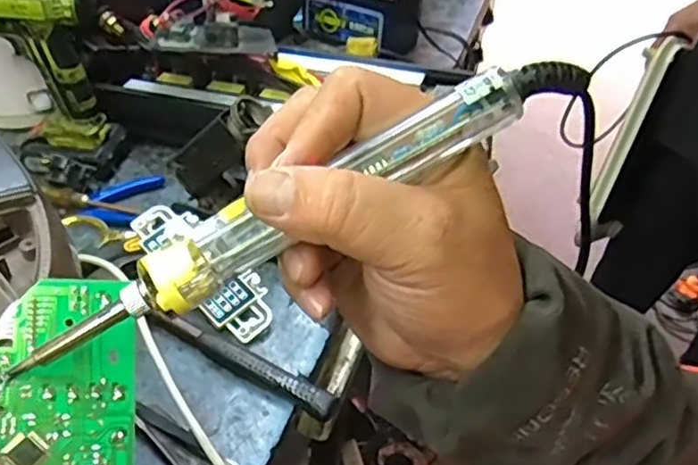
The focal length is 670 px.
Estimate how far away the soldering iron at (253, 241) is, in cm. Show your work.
Edge pixels: (3, 373), (588, 226)
Actual size across the line of sight ≈ 21.8 cm
Size in the image = √((588 - 3)² + (373 - 226)²) = 603 px
Distance from the camera = focal length × actual size / size in the image = 670 × 21.8 / 603 = 24.2 cm
